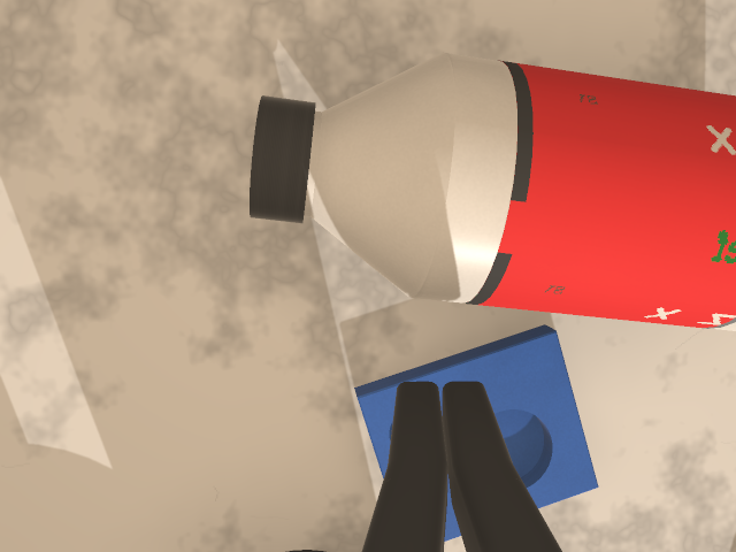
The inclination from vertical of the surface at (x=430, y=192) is 56 degrees.
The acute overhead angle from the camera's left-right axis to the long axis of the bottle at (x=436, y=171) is 7 degrees.
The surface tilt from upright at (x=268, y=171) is 75 degrees.
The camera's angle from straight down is 9 degrees.
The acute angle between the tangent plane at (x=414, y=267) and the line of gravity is 34 degrees.
